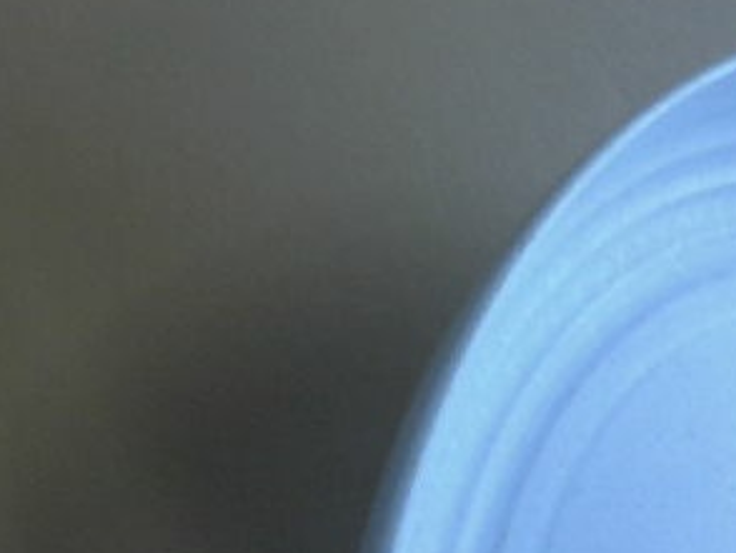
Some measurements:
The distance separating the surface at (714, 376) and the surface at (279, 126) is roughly 0.096 m.
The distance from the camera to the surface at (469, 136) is 0.254 m.
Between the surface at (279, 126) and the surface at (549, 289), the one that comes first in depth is the surface at (549, 289).
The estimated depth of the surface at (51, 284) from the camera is 0.222 m.
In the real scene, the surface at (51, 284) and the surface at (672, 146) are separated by 0.117 m, point to point.
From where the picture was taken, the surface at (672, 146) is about 0.202 m away.
